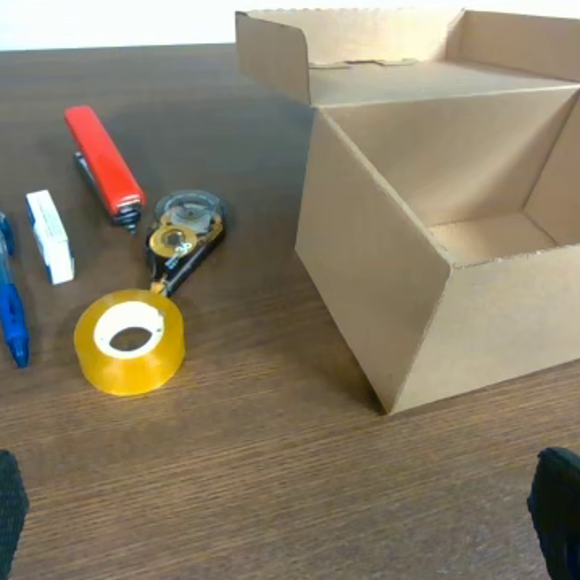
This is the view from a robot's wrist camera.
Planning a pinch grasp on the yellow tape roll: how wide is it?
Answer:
53 millimeters
